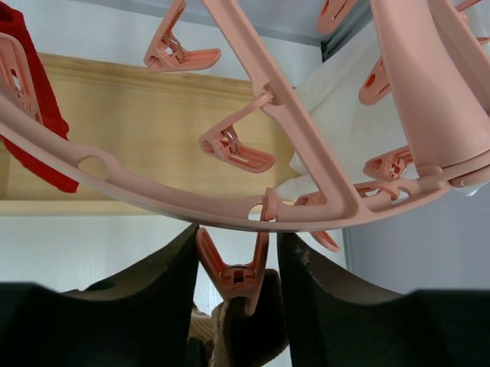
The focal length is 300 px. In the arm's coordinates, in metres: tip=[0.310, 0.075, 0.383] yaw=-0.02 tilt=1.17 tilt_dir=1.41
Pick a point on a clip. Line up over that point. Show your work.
Clip: at (235, 280)
Going straight down, the gripper lands at: (237, 226)
Offset right in the image: about -0.005 m
Offset up in the image: about -0.025 m
Image right, in the arm's axes = (cos(yaw), sin(yaw)) = (cos(-0.02), sin(-0.02)) = (1.000, -0.020)
Image up, in the arm's axes = (-sin(yaw), cos(yaw)) = (0.020, 1.000)
Move = offset right * image right + offset up * image up = -0.005 * (1.000, -0.020) + (-0.025) * (0.020, 1.000) = (-0.005, -0.025) m
New position = tip + move = (0.310, 0.075) + (-0.005, -0.025) = (0.305, 0.050) m
Distance to move = sqrt((-0.005)^2 + (-0.025)^2) = 0.025 m
Lined up before the move (within 0.02 m)? 0.025 >= 0.02, so no
